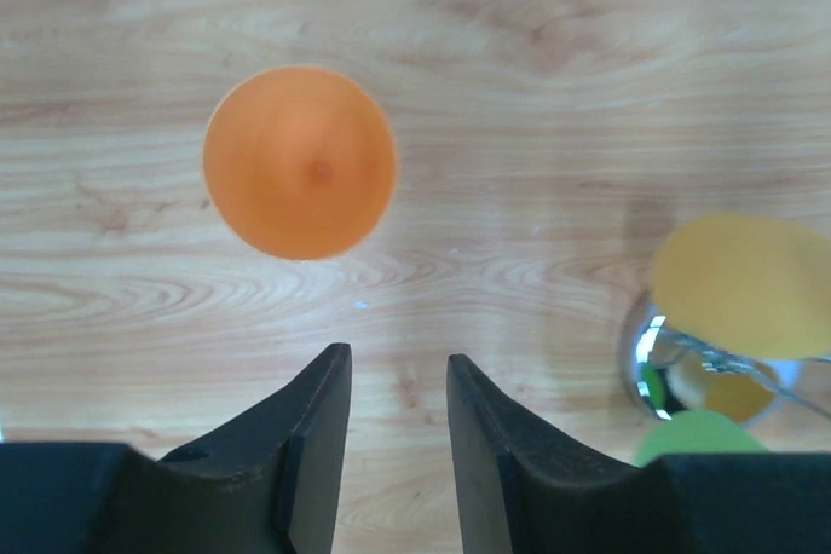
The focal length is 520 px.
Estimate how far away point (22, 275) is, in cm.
38.2
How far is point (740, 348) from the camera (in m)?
0.281
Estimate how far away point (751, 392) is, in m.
0.421
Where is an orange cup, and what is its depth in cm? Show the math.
Pixel: (298, 138)
Opposite edges: (203, 163), (396, 163)
Apparent span = 396 - 203 = 193 px
Physical span ~ 8.2 cm
Depth = focal length * physical span / apparent span = 520 * 8.2 / 193 = 22.1 cm
